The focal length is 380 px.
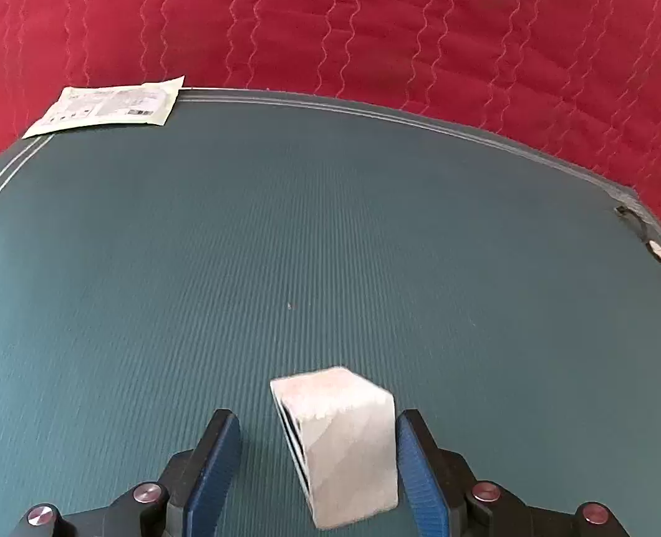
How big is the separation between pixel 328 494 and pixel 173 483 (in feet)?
0.16

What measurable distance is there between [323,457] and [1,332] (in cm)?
14.9

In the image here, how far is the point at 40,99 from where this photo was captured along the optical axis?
34.5 centimetres

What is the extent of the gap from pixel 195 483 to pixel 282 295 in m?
0.10

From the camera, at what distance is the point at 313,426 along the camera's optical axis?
0.10m

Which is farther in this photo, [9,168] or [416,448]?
[9,168]

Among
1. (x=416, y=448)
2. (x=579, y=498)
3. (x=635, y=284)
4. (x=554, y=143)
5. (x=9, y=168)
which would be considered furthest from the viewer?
(x=554, y=143)

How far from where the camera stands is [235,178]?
23.6 cm

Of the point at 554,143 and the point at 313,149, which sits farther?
the point at 554,143

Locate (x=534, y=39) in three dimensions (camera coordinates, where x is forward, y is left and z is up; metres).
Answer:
(0.350, -0.237, 0.278)

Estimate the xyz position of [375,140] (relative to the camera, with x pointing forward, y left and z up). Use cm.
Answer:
(31.6, -3.8, 11.0)

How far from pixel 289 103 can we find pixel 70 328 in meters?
0.30

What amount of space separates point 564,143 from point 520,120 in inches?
3.07

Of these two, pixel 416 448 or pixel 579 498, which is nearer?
pixel 416 448

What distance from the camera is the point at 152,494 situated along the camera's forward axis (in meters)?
0.07

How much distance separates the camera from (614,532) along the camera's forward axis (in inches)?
1.98

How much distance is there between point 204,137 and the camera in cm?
27.3

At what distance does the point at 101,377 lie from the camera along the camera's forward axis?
0.12 meters

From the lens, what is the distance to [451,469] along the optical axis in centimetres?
8.2

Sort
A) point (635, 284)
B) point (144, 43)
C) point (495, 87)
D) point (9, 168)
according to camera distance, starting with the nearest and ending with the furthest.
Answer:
point (9, 168)
point (635, 284)
point (144, 43)
point (495, 87)

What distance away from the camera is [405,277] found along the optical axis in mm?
194

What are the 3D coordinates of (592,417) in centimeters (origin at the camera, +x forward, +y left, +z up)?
(14.8, -13.1, -6.8)

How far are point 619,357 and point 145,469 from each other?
0.829 feet
